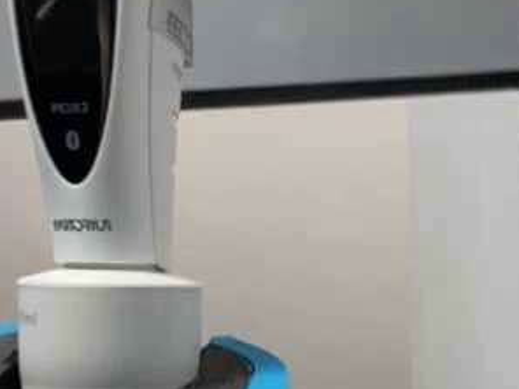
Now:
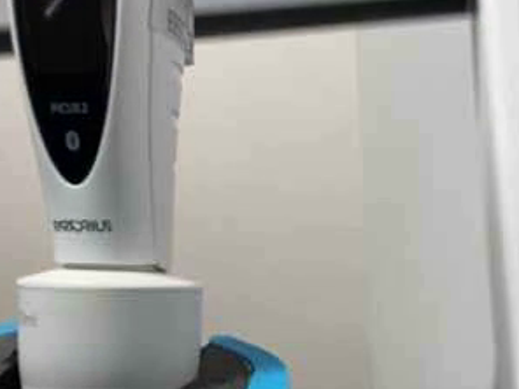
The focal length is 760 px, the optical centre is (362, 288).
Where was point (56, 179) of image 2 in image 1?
moved
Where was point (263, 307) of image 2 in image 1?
[308, 315]
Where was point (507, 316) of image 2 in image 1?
out of view
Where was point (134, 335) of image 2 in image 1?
moved
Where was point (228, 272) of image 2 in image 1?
[275, 280]
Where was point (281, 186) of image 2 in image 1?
[330, 198]
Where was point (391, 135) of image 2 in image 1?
[441, 170]
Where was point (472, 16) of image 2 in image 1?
out of view
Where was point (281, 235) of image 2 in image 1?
[328, 246]
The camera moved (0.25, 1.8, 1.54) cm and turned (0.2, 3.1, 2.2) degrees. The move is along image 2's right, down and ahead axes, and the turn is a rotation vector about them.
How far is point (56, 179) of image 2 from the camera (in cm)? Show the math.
Match in image 1: it moved, so can't triangulate
Depth by eye ≈ 11.3 cm
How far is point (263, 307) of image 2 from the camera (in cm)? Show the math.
Match in image 1: (308, 315)
Lens distortion: small
With the camera's turn undone = (308, 315) rotated by (-0.2, -3.1, -2.2) degrees = (268, 321)
Parallax in y = 321 - 307 = 14 px
Pixels from centre = 321 - 288 = 33 px
Depth = (focal length · move down - pixels from centre · move ahead) / parallax = (760 · 1.8 - 33 · 1.54) / 14 = (1368 - 50.82) / 14 = 1317.18 / 14 = 94.1 cm
